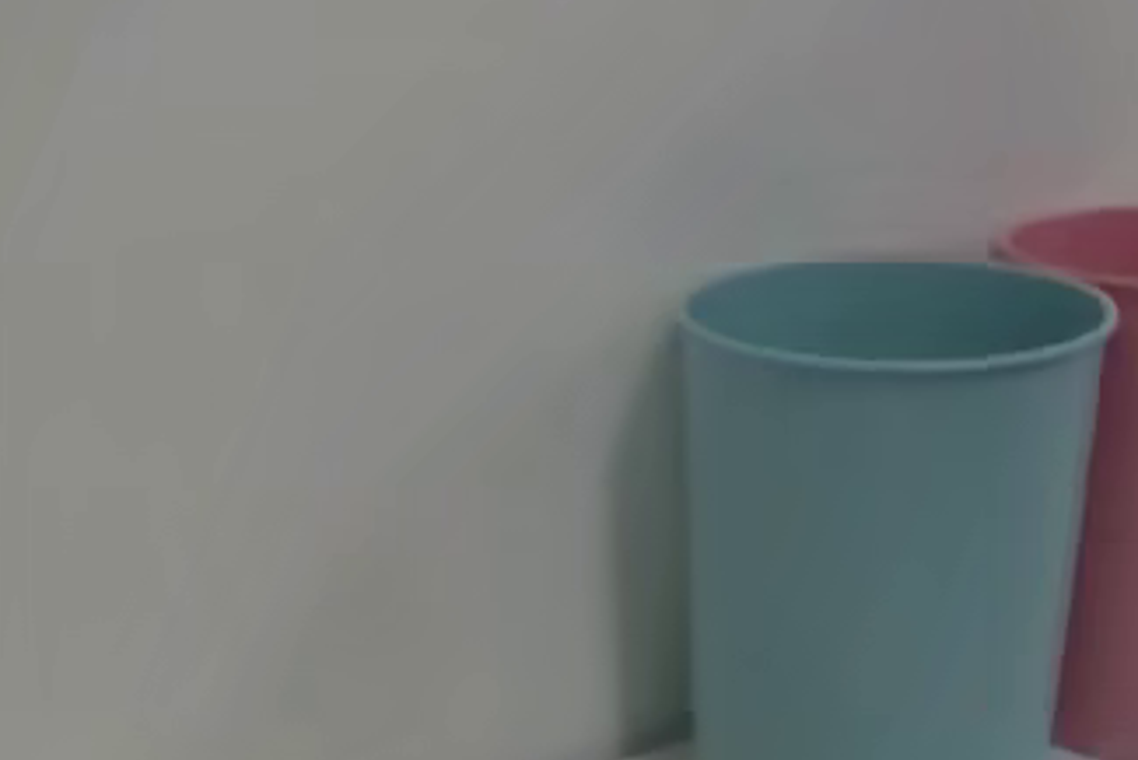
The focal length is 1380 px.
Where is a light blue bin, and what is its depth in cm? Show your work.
Position in the image: (884, 523)
Edges: (691, 574), (1069, 574)
Size in the image = 1069 - 691 = 378 px
True size ~ 14.2 cm
Depth = focal length * true size / size in the image = 1380 * 14.2 / 378 = 51.8 cm
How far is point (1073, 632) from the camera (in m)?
0.61
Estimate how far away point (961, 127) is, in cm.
61.4
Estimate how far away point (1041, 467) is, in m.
0.49
